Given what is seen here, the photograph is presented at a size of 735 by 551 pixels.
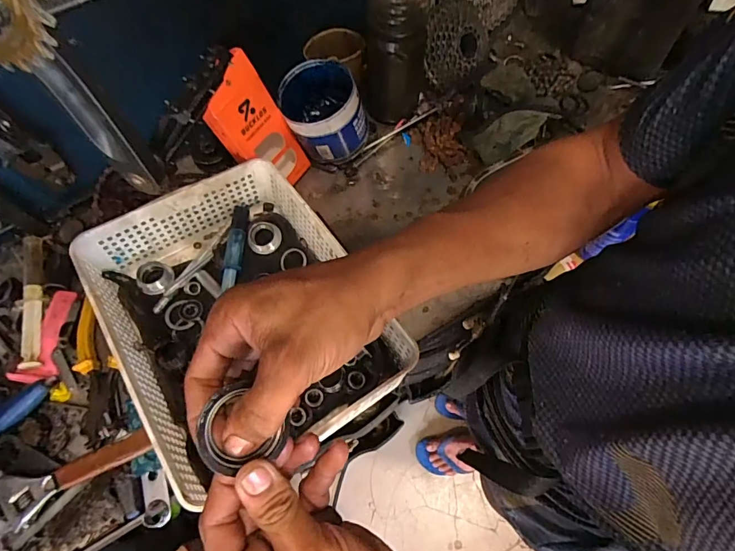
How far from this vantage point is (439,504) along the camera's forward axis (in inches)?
47.16

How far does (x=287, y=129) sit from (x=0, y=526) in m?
0.548

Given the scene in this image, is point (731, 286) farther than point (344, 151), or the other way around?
point (344, 151)

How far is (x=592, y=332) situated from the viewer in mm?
302

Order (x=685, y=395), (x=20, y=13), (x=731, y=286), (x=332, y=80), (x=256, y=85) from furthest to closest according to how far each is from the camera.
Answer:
1. (x=332, y=80)
2. (x=256, y=85)
3. (x=685, y=395)
4. (x=731, y=286)
5. (x=20, y=13)

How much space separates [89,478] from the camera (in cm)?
45.2

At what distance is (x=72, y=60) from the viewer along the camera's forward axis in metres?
0.448

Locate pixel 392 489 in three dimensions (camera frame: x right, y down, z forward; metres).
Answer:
(0.071, 0.613, 1.221)

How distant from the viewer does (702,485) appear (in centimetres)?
21.8

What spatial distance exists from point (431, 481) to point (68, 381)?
100.0cm

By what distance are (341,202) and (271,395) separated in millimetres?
428

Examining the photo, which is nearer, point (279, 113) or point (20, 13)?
point (20, 13)

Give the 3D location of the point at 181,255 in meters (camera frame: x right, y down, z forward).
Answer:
(-0.245, -0.027, 0.561)

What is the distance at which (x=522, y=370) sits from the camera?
397 millimetres

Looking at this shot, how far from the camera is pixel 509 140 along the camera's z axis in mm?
595

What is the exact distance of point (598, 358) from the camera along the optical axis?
29.6 centimetres

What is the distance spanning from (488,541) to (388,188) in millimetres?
1056

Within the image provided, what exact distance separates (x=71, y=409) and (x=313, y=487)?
41.2 cm

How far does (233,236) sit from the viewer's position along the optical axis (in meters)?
0.542

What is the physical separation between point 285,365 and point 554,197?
220 mm

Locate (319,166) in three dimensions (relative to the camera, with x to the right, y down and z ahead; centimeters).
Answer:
(-6.9, -16.0, 62.0)

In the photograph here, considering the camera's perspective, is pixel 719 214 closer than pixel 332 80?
Yes

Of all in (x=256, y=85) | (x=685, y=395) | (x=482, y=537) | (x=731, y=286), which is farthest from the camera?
(x=482, y=537)
